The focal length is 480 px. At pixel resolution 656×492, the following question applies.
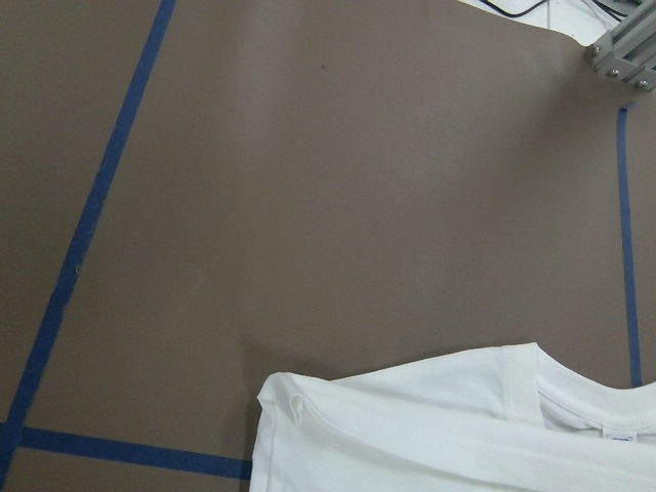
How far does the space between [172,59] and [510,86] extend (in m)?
0.275

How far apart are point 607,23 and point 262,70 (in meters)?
0.542

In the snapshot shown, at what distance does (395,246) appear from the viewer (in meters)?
0.332

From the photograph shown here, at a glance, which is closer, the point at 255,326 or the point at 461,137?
the point at 255,326

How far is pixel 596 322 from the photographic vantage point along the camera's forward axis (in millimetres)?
357

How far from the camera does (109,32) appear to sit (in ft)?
1.063

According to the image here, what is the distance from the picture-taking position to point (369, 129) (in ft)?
1.168

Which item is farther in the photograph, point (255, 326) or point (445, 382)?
point (445, 382)

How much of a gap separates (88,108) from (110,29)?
64mm

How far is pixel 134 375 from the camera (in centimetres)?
26.5

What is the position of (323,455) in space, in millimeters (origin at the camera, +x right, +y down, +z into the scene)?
(-3, 120, 277)

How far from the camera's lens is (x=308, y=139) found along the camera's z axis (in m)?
0.339

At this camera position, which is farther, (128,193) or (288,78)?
(288,78)

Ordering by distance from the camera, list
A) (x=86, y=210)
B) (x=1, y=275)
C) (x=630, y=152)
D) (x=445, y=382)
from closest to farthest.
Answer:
1. (x=1, y=275)
2. (x=86, y=210)
3. (x=445, y=382)
4. (x=630, y=152)

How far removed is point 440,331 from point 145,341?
0.612 feet

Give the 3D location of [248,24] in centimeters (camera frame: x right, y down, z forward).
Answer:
(-6.0, -16.8, 35.7)

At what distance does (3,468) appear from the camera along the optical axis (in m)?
0.237

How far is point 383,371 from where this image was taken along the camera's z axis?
303 millimetres

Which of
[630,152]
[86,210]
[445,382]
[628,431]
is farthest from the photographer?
[630,152]

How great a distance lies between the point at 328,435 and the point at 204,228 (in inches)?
5.79

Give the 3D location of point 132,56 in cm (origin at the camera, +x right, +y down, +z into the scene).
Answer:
(-13.3, -13.0, 32.3)

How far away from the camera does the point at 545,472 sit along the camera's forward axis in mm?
308

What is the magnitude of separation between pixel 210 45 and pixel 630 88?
0.384 metres
